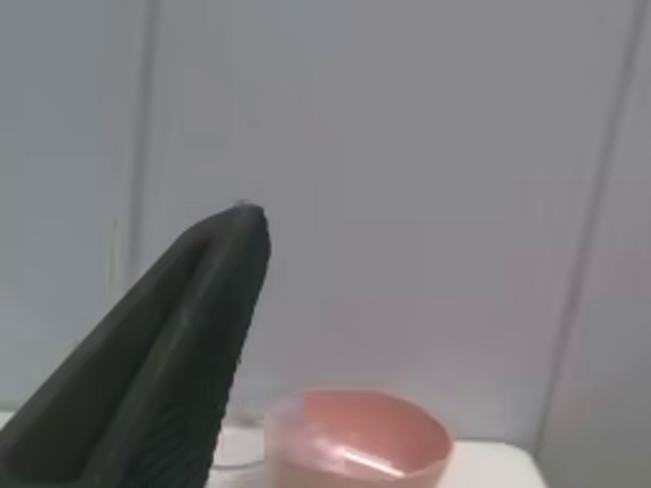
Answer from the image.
What is the true 3D distance from pixel (41, 172) to pixel (129, 270)?
Answer: 104 millimetres.
distance from camera to pixel (581, 174)?
Answer: 732 millimetres.
Depth estimate for pixel (622, 325), please.
Answer: 777 millimetres.
